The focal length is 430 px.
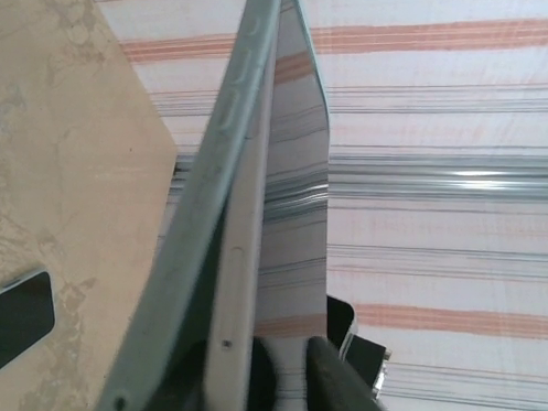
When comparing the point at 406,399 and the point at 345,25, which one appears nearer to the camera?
the point at 345,25

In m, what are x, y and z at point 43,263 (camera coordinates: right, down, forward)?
(-0.250, 0.063, 0.451)

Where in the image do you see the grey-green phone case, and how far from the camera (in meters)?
(203, 226), 0.087 meters

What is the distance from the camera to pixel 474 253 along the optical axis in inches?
28.78

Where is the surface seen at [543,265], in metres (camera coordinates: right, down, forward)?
(0.435, 0.097, 0.709)

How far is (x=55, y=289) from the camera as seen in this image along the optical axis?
1.545 ft

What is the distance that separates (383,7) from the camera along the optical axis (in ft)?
1.683

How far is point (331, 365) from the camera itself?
0.078m

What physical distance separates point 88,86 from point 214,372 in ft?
1.747

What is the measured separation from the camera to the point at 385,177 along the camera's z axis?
79.5 centimetres

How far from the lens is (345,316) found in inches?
7.80

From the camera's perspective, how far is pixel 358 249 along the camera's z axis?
758 millimetres

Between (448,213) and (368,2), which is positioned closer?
(368,2)

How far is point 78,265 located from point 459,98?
56.8 centimetres

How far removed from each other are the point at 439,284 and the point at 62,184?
586mm

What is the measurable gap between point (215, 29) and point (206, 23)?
13 millimetres

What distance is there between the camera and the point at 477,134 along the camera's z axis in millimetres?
697

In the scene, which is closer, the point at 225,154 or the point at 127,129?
the point at 225,154
